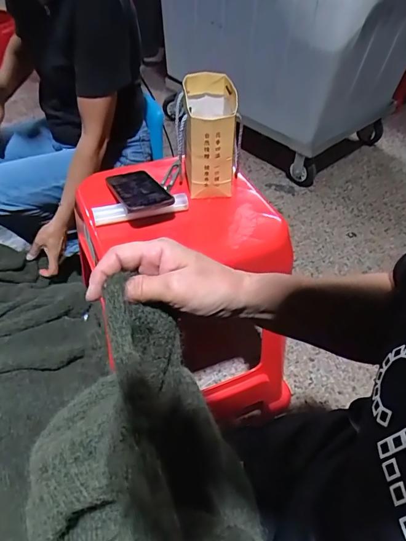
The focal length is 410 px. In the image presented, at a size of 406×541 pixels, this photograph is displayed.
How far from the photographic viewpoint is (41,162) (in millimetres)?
994

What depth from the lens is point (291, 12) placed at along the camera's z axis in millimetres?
1236

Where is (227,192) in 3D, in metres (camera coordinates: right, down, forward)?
(0.043, -0.134, 0.698)

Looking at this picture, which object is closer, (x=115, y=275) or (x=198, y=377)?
(x=115, y=275)

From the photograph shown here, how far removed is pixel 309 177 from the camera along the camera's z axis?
5.187ft

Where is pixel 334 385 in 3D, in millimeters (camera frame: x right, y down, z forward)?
(329, 288, 1022)

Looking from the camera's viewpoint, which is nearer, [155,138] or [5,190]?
[5,190]

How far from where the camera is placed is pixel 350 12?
1.136 meters

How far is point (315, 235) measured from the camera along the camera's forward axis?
1.429m

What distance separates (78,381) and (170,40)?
1.591 metres

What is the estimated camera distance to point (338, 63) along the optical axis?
1.235 m

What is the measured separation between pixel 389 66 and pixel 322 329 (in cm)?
148.7

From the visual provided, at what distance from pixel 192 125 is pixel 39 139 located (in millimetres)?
631

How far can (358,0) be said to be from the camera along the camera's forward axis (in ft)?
3.676

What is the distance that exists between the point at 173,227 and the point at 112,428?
438 millimetres

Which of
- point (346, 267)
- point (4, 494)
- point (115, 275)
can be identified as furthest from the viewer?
point (346, 267)

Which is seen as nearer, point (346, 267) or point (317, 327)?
point (317, 327)

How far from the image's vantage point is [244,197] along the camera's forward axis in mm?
713

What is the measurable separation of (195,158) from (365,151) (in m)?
1.459

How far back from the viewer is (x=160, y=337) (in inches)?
12.88

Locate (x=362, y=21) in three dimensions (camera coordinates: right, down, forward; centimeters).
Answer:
(46.4, -72.7, 119.0)

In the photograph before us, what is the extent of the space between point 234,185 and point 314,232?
2.575ft

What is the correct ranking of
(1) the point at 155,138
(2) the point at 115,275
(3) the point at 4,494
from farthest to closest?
(1) the point at 155,138, (3) the point at 4,494, (2) the point at 115,275
